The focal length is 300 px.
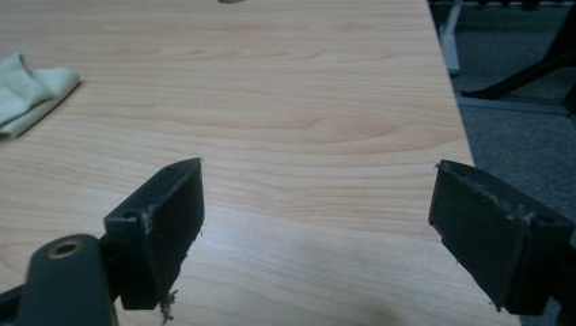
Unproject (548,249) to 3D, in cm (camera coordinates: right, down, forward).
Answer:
(5.5, 1.8, 6.2)

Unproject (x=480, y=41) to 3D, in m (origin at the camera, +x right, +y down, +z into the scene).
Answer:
(1.043, -0.657, 1.585)

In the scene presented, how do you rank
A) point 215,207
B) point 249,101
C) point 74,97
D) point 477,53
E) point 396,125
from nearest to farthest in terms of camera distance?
point 215,207 → point 396,125 → point 249,101 → point 74,97 → point 477,53

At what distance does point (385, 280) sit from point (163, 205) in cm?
10.2

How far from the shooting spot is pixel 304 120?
211mm

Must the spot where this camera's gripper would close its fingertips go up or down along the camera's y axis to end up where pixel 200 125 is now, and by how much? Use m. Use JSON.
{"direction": "up", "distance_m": 0.034}

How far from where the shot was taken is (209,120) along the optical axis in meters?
0.220

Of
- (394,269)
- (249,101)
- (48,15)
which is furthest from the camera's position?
(48,15)

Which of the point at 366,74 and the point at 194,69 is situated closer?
the point at 366,74

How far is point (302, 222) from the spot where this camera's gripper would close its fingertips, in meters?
0.047

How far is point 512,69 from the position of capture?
136.4cm

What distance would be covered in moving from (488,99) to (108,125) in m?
1.476

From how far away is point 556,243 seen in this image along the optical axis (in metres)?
0.062

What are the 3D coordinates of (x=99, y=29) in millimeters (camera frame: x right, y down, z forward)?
(-240, -171, 374)

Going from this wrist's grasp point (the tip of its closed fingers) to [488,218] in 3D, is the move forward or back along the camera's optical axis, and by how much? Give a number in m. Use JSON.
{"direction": "back", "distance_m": 0.041}

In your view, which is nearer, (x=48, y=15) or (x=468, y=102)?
(x=48, y=15)

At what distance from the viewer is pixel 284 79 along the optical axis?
25.2cm

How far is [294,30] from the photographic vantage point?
1.054 ft

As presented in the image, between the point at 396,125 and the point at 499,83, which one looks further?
the point at 499,83

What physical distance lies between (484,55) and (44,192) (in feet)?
5.981

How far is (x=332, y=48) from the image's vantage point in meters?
0.284

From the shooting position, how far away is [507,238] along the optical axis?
6.6 centimetres

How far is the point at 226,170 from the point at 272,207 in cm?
4.1

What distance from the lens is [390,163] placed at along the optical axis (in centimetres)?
17.7

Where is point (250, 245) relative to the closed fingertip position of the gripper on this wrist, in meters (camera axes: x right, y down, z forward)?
(-0.027, 0.034, 0.033)

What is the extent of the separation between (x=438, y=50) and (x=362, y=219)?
201 mm

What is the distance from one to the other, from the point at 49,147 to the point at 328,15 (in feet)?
0.988
